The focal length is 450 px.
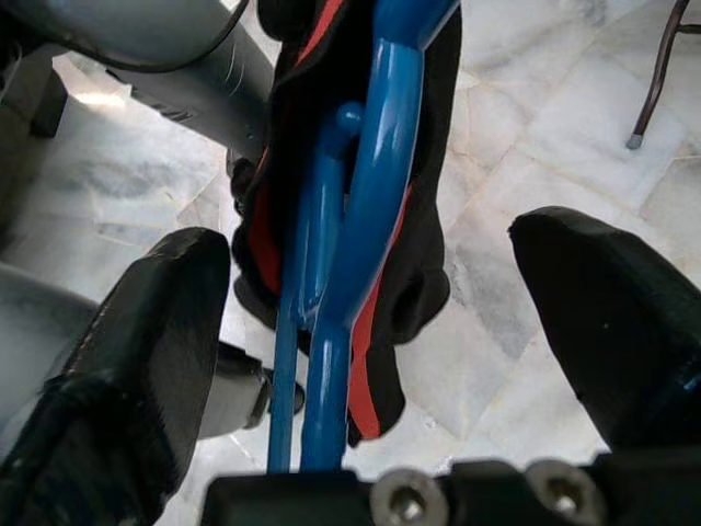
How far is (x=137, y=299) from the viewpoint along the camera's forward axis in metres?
0.066

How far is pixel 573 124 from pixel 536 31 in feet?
0.900

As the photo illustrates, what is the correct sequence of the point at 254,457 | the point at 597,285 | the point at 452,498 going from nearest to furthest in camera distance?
the point at 452,498 < the point at 597,285 < the point at 254,457

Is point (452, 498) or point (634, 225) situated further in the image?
point (634, 225)

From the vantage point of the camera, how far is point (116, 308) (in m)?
0.065

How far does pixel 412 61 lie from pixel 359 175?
0.022 meters

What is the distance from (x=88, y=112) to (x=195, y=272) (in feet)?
3.846

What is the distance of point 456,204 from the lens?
0.946m

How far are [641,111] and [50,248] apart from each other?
4.435ft

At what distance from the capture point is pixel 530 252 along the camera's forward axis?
9.8 centimetres

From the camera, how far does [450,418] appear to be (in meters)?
0.804

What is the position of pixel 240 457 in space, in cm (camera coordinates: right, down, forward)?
(-20.1, 36.8, 80.2)

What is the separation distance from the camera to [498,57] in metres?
1.066

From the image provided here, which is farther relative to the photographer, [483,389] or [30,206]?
[30,206]

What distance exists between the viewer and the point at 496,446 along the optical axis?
2.585 ft

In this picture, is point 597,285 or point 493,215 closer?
point 597,285

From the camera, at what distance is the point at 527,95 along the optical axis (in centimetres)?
102.9

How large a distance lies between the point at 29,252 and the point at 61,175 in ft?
0.605

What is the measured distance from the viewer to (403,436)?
0.794m

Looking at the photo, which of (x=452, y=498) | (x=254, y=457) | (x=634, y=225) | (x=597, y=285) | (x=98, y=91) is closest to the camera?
(x=452, y=498)

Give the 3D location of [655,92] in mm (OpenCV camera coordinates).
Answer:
(641, -343, 922)

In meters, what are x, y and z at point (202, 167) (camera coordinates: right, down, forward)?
(-0.330, -0.198, 0.981)

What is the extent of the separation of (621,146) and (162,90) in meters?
1.003
